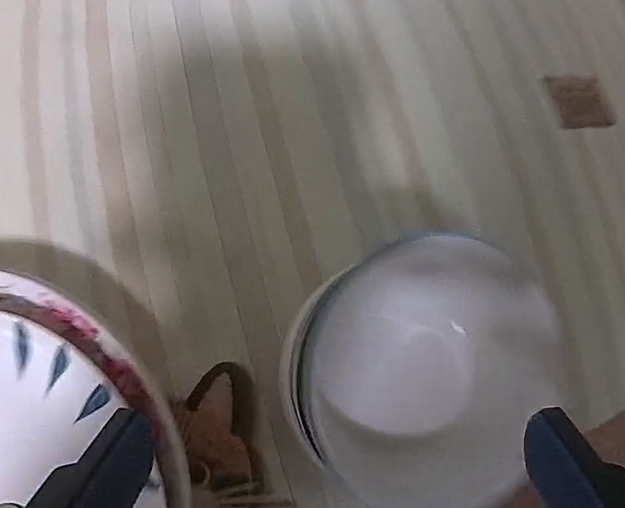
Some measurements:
**From the viewpoint of this shot, is point (183, 268) under 11 cm away?**
No.

**If I'm looking through this camera, how far away is point (291, 430)? Use a full sentence.**
In this image, the depth of point (291, 430) is roughly 25.2 cm.

**For this image, is point (7, 458) less than 8 cm away from the camera?**
No.

**How far does point (103, 171) lie from the point of view of this shot? Use a full sentence.**
The camera sees point (103, 171) at a depth of 25.1 cm.

**Point (167, 427) and point (51, 219): which is further from the camera? Use a full sentence.**
Comparing how far point (167, 427) and point (51, 219) are from the camera, the farther is point (51, 219).

